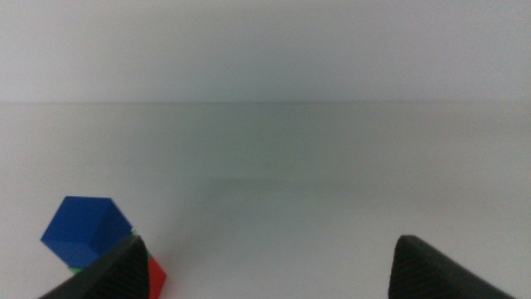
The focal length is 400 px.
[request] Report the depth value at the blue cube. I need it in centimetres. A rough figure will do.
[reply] Depth: 36 centimetres.
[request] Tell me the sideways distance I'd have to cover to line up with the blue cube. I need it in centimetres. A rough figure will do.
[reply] Just about 15 centimetres to the left.
